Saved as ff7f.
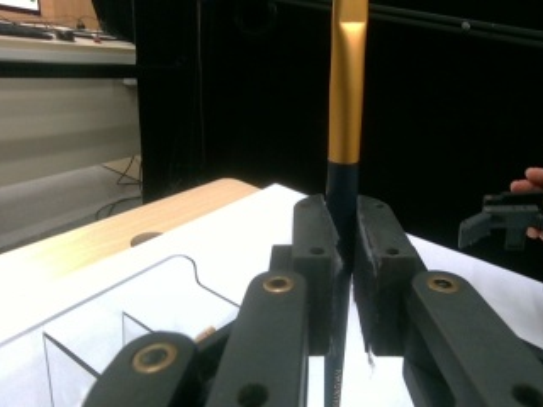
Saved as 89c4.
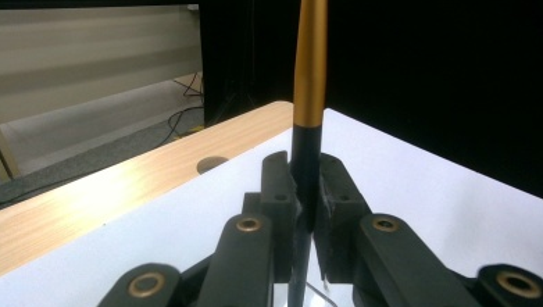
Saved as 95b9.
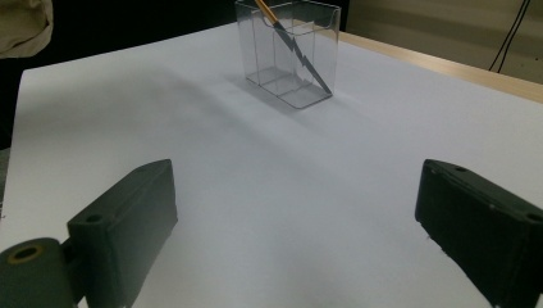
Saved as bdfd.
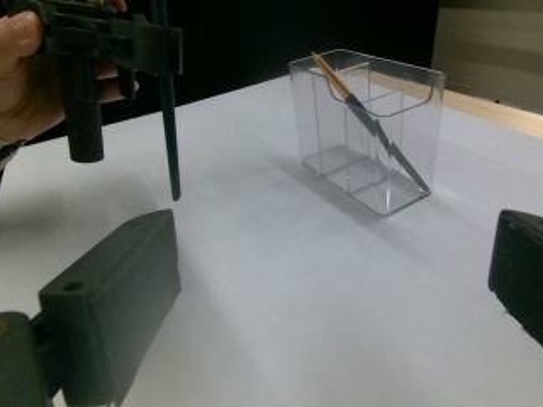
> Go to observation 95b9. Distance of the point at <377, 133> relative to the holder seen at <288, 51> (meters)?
~0.12 m
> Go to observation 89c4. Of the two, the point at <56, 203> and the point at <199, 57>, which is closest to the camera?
the point at <56, 203>
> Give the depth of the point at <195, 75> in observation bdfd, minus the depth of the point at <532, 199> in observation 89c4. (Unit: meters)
0.46 m
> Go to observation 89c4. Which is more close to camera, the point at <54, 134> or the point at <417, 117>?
the point at <417, 117>
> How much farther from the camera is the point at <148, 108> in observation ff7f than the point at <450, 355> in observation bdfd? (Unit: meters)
1.13 m
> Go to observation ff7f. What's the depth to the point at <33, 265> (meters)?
~0.40 m
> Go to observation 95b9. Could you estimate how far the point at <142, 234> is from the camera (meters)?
~0.07 m
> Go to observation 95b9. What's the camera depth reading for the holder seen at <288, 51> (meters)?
~0.29 m
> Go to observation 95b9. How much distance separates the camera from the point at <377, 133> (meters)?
~0.28 m
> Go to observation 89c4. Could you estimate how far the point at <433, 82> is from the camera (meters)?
~0.94 m
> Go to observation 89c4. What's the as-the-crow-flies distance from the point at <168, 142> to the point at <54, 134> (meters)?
~0.53 m
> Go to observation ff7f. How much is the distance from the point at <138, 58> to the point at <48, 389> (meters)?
~1.21 m
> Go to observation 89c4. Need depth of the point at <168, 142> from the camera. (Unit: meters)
~1.63 m
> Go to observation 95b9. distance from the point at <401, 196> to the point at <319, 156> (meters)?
~0.08 m
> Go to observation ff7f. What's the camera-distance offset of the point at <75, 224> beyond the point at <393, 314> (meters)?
~1.60 m
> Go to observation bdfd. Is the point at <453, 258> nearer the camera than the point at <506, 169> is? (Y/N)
Y
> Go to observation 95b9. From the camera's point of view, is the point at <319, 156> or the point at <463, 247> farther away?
the point at <319, 156>
